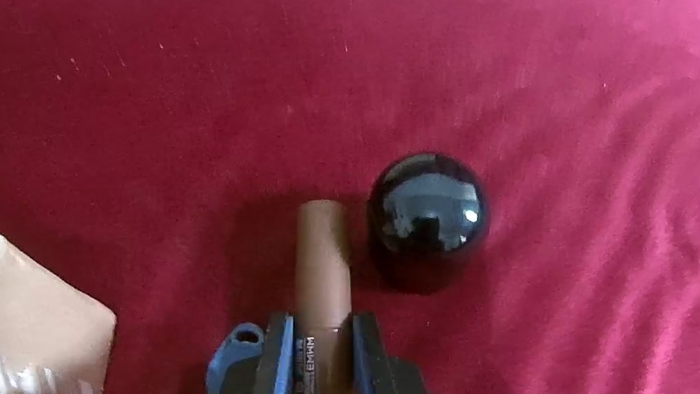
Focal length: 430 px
Question: Looking at the dark ball at x=425, y=210, how wide is it, in metres?
Answer: Measured across, the dark ball at x=425, y=210 comes to 0.036 meters.

Question: distance camera the dark ball at x=425, y=210
Answer in metres.
Answer: From where the picture was taken, the dark ball at x=425, y=210 is about 0.119 meters away.

